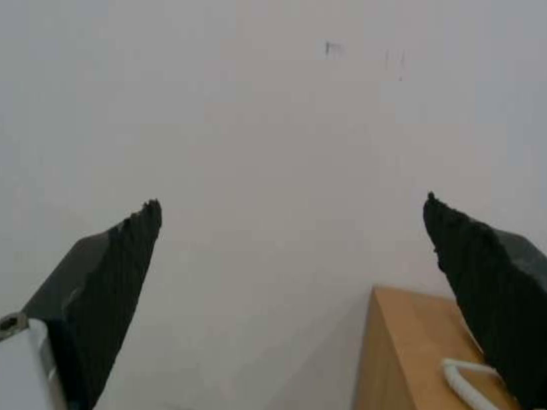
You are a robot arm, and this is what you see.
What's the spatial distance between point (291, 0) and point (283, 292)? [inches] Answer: 13.5
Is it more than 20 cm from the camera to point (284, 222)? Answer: Yes
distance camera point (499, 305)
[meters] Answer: 0.092
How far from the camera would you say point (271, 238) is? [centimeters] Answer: 53.8
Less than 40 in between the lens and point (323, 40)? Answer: Yes
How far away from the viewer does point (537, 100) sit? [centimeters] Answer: 46.2
